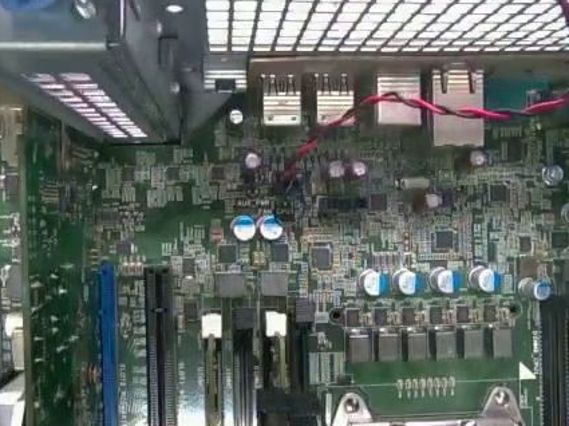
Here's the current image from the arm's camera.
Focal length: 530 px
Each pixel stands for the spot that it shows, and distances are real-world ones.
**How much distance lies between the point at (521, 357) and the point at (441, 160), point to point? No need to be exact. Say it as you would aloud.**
seventy-nine millimetres

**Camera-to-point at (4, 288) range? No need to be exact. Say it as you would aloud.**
one hundred eighty millimetres

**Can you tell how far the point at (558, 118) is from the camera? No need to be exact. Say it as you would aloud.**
one hundred ninety-five millimetres

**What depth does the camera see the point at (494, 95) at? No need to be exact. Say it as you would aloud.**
one hundred ninety-one millimetres

